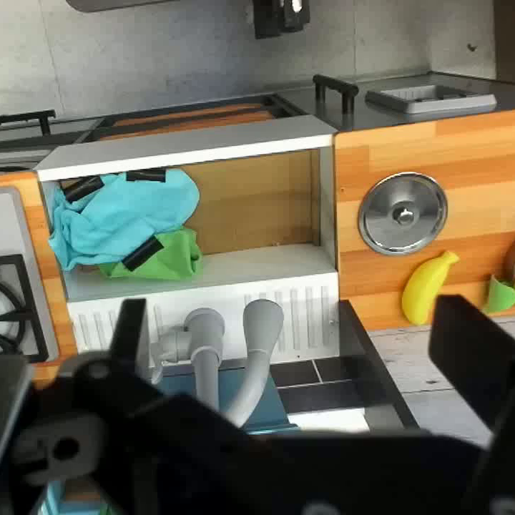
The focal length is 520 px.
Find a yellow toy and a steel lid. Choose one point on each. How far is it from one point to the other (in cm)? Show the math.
Yellow toy: pixel (427, 280), depth ≈ 61.6 cm
Steel lid: pixel (405, 202), depth ≈ 58.7 cm
Offset across the image ≈ 9.5 cm
Depth offset = 61.6 - 58.7 = 2.9 cm
Distance = sqrt(offset across the image^2 + depth offset^2) = sqrt(9.5^2 + 2.9^2) = 9.9 cm
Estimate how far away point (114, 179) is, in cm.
66.2
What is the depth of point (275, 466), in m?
0.08
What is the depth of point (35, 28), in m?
1.08
